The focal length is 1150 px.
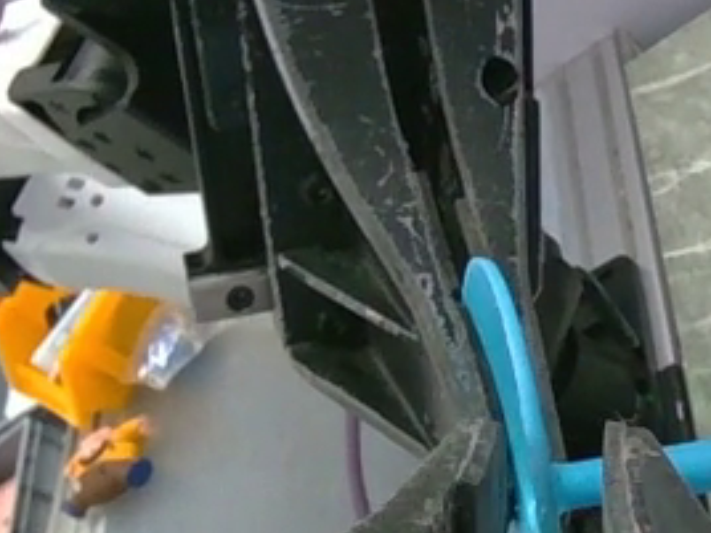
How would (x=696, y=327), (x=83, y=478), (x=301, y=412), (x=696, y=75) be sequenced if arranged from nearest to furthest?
(x=696, y=327) < (x=696, y=75) < (x=301, y=412) < (x=83, y=478)

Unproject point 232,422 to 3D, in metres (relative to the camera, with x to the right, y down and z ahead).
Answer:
(-0.085, 0.114, 0.868)

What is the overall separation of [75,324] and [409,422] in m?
0.77

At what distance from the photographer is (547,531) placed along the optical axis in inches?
7.06

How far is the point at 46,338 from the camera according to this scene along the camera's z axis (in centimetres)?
97.9

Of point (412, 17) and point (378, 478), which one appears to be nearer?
point (412, 17)

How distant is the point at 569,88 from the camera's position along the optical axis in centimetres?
77.0

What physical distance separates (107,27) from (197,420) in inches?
23.98

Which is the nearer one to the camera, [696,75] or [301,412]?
[696,75]

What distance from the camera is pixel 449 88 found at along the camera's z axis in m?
0.21

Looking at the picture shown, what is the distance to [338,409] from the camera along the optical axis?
781 millimetres

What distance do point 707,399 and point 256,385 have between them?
402 mm

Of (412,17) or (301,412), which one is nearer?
(412,17)

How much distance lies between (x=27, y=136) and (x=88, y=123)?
7.3 centimetres

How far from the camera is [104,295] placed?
0.95 meters

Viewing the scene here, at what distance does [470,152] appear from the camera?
20.8 cm

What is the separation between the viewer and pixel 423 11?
21.4 centimetres

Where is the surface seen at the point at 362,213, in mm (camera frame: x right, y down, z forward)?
(2, -9, 205)

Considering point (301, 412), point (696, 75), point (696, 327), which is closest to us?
point (696, 327)

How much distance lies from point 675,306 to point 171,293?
10.10 inches

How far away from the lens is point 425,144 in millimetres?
213

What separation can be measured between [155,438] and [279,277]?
722mm

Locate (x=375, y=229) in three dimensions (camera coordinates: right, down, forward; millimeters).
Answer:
(4, -6, 205)
